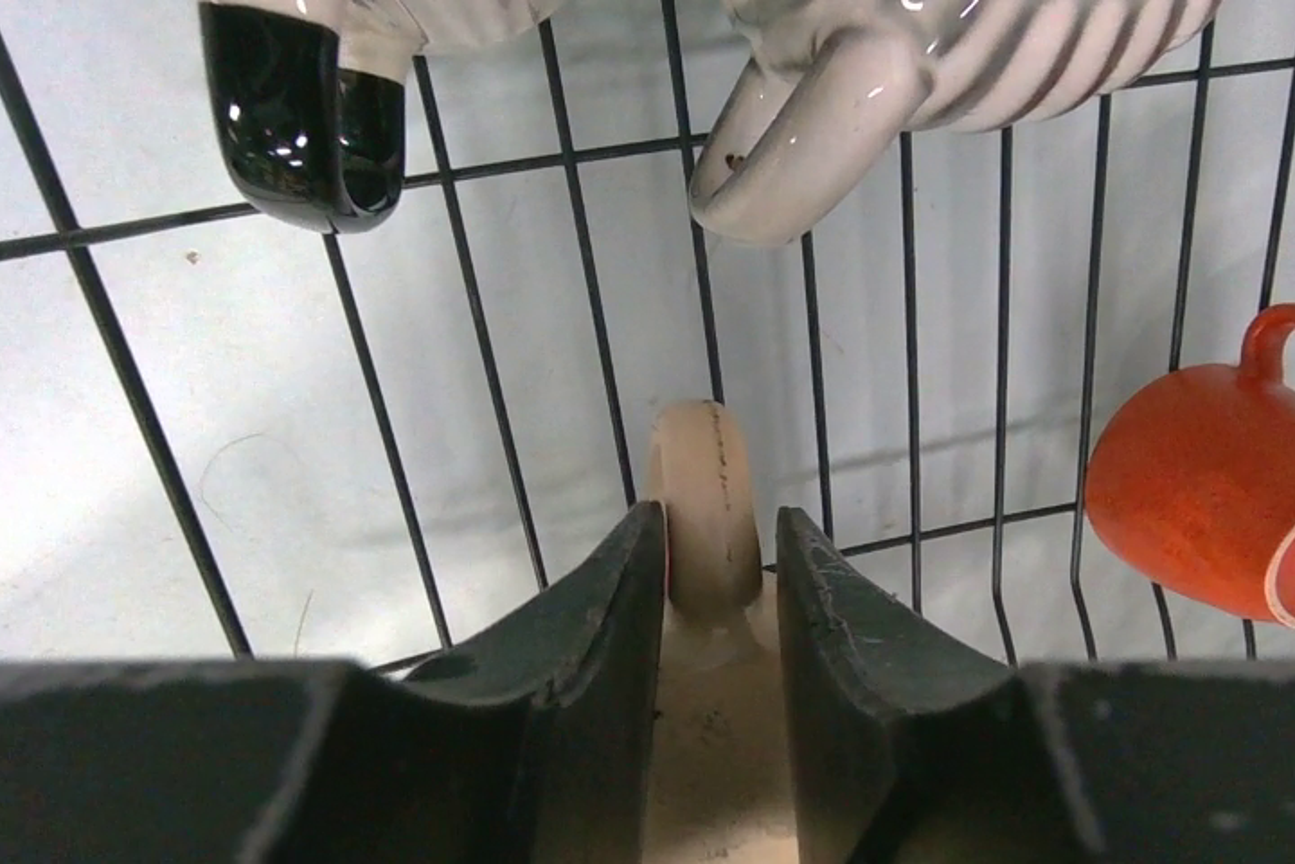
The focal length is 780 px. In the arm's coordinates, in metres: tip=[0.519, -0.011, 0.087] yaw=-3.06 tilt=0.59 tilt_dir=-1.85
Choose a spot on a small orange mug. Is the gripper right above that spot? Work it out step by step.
Small orange mug: at (1245, 503)
Going straight down, the gripper lands at: (715, 527)
Gap right in the image ≈ 0.130 m
Gap up in the image ≈ -0.010 m (measured in the arm's xy plane; from this camera angle, the point appears above the landing spot)
Image right, in the arm's axes = (cos(yaw), sin(yaw)) = (cos(-3.06), sin(-3.06)) = (-0.997, -0.082)
Image up, in the arm's axes = (-sin(yaw), cos(yaw)) = (0.082, -0.997)
Move = gap right × image right + gap up × image up = 0.130 × (-0.997, -0.082) + (-0.010) × (0.082, -0.997) = (-0.130, -0.001) m
Target = tip + move = (0.519, -0.011) + (-0.130, -0.001) = (0.389, -0.012) m
Distance to move = √((-0.130)² + (-0.001)²) = 0.130 m
Lined up (within 0.02 m)? 0.130 ≥ 0.02, so no
